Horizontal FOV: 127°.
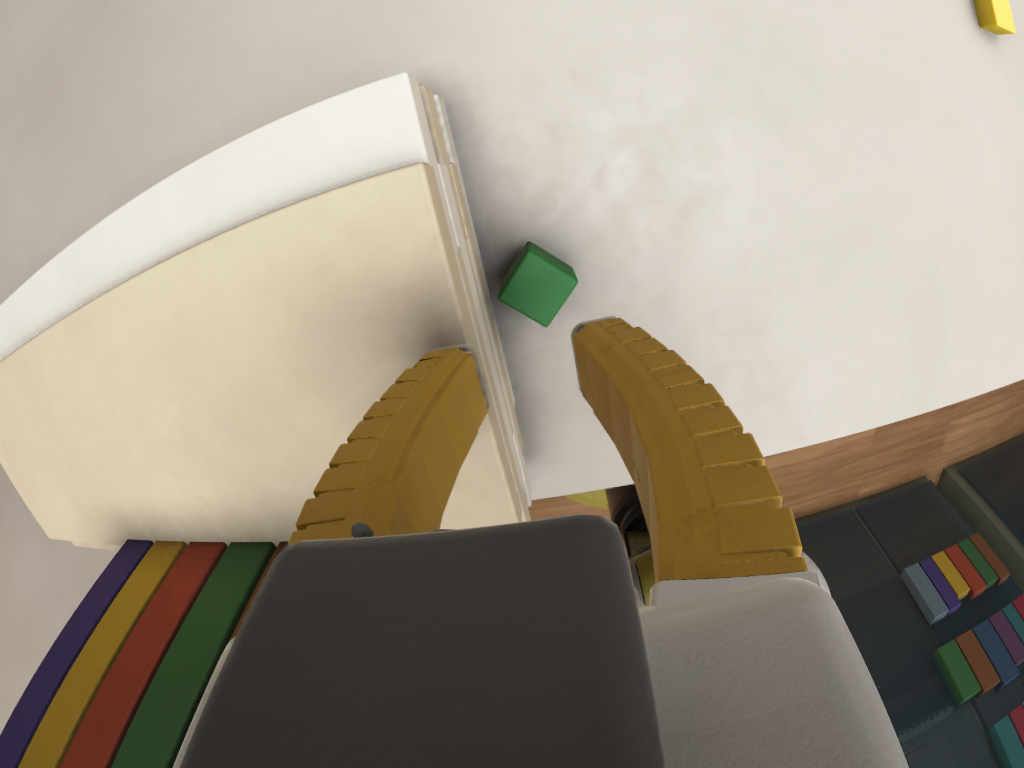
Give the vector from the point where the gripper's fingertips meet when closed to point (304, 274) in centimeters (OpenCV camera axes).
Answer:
(-9.4, -4.2, 0.9)

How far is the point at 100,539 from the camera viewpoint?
28.5 centimetres

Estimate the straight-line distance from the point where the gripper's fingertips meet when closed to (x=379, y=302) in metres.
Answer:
0.069

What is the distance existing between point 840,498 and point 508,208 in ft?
5.511

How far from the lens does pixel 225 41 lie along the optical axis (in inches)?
8.15

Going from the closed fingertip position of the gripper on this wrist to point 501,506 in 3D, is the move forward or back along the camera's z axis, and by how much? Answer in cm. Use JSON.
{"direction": "forward", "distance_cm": 6.2}

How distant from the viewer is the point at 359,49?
218 millimetres

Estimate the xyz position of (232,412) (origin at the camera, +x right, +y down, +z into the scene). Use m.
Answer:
(-0.147, 0.015, 0.212)

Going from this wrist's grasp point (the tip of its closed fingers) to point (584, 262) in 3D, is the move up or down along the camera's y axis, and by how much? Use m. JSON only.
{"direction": "up", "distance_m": 0.071}

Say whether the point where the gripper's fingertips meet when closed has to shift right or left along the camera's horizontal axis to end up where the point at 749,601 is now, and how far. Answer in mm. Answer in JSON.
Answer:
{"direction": "right", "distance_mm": 21}

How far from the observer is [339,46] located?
21.6 centimetres

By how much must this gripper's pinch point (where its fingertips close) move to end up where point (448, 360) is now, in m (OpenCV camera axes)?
(-0.028, -0.003, -0.014)

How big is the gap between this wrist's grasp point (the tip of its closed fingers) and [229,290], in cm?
14.1

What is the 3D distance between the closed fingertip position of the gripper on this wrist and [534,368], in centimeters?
14.4

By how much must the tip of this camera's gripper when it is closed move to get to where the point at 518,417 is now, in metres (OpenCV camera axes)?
(-0.001, 0.029, 0.162)

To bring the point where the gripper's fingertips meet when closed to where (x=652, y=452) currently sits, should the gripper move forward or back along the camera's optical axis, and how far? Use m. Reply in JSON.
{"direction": "back", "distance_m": 0.077}

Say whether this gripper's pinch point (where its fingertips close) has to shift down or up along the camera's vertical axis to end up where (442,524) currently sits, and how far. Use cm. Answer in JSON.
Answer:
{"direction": "down", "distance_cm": 8.0}

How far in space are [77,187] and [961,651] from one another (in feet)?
6.140

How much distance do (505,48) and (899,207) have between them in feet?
0.988

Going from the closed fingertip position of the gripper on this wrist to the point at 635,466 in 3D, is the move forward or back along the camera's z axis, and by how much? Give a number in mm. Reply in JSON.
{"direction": "back", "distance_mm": 56}
